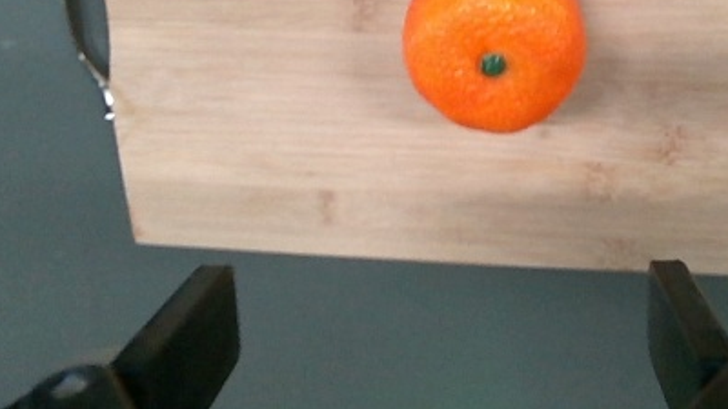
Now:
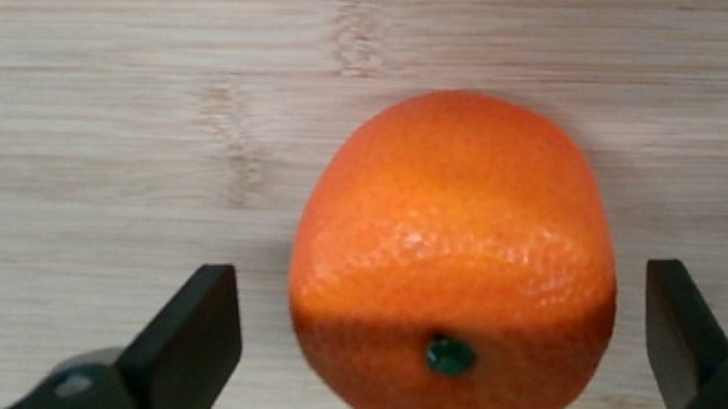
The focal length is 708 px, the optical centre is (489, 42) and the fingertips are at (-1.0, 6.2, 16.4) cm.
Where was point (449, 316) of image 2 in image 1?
[494, 42]
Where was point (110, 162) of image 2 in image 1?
[280, 2]
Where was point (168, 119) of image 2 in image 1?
out of view
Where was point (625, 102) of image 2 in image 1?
out of view
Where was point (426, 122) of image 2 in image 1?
out of view
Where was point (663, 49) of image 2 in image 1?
out of view
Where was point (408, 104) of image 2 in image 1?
out of view
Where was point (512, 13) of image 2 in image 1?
out of view
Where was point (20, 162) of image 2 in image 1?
[225, 3]
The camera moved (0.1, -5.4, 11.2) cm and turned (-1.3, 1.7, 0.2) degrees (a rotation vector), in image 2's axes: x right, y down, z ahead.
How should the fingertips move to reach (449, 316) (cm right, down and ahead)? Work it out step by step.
Match in image 1: (494, 42)
Lens distortion: small
With the camera's turn undone = (494, 42) rotated by (1.3, -1.7, -0.2) degrees = (473, 26)
Parallax in y = 26 − 316 = -290 px
Pixels from centre = 26 − 42 = -16 px
Depth = (focal length × move down − pixels from centre × move ahead) / parallax = (708 × (-5.4) − (-16) × 11.2) / (-290) = (-3823.2 − (-179.2)) / (-290) = -3644 / (-290) = 12.6 cm
Right of the camera = (x − centre x) × depth / focal length = (449 − 489) × 12.6 / 708 = -0.7 cm
Down from the camera = (y − centre y) × depth / focal length = (316 − 42) × 12.6 / 708 = 4.9 cm
Offset = (right, down, depth) − fingertips = (-0.7, 4.9, 12.6) − (-1.0, 6.2, 16.4) = (0.3, -1.3, -3.8) cm
Between the fingers? maybe
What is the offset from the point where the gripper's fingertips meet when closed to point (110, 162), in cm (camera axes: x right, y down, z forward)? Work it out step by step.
Match in image 1: (280, 2)
Lens distortion: small
With the camera's turn undone = (280, 2) rotated by (1.3, -1.7, -0.2) degrees = (256, -14)
Parallax in y = -14 − 162 = -176 px
Pixels from centre = -14 − 42 = -56 px
Depth = (focal length × move down − pixels from centre × move ahead) / parallax = (708 × (-5.4) − (-56) × 11.2) / (-176) = (-3823.2 − (-627.2)) / (-176) = -3196 / (-176) = 18.2 cm
Right of the camera = (x − centre x) × depth / focal length = (110 − 489) × 18.2 / 708 = -9.7 cm
Down from the camera = (y − centre y) × depth / focal length = (162 − 42) × 18.2 / 708 = 3.1 cm
Offset = (right, down, depth) − fingertips = (-9.7, 3.1, 18.2) − (-1.0, 6.2, 16.4) = (-8.7, -3.1, 1.8) cm
Between the fingers? no
